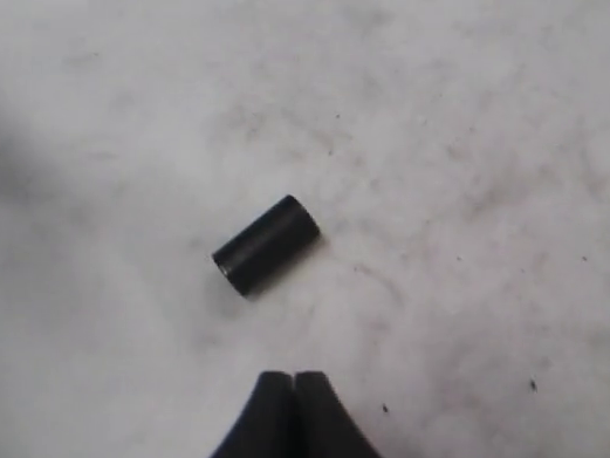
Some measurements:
how long the sleeve in real life
Answer in mm. Leave out the unit. -> 34
How much jaw opening does the sleeve require in mm? Leave out the unit. -> 19
What's the distance from my viewpoint to the sleeve in mm? Leave out the unit. -> 186
